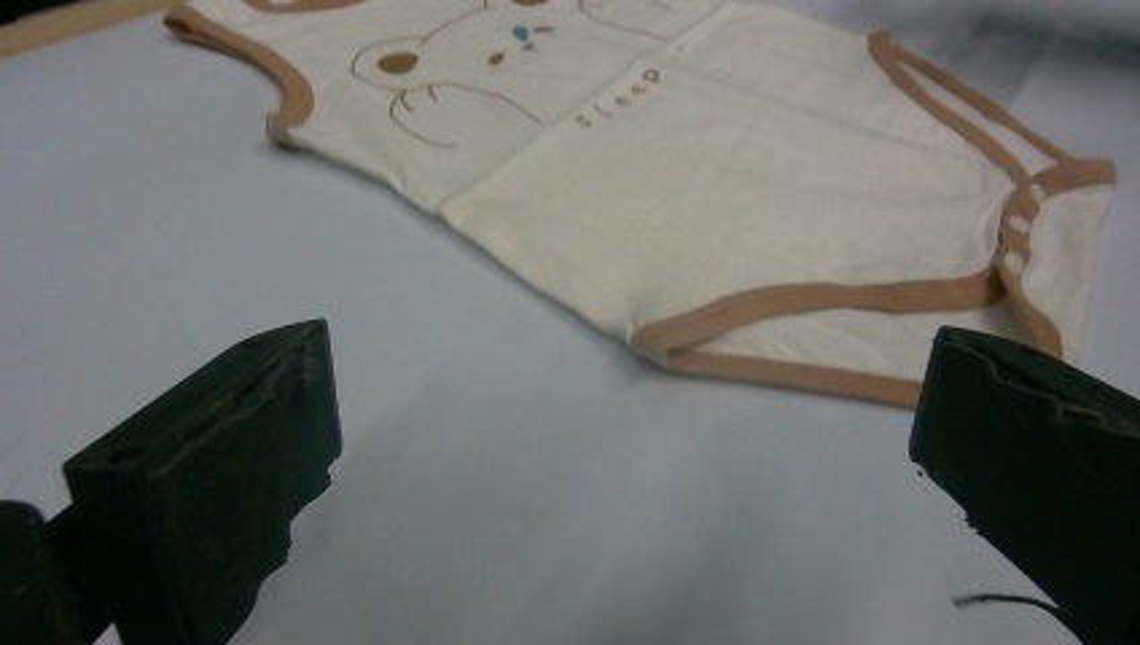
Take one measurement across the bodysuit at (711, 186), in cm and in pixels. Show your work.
True span ≈ 35.3 cm
Endpoints: (281, 96), (1092, 266)
Apparent span = sqrt((1092 - 281)^2 + (266 - 96)^2) = 829 px
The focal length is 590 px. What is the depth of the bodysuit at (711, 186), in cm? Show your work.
Depth = focal length * true span / apparent span = 590 * 35.3 / 829 = 25.1 cm
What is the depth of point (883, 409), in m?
0.178
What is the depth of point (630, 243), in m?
0.220
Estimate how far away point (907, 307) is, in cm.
20.4
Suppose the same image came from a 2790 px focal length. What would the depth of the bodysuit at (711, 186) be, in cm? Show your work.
Depth = focal length * true span / apparent span = 2790 * 35.3 / 829 = 118.8 cm
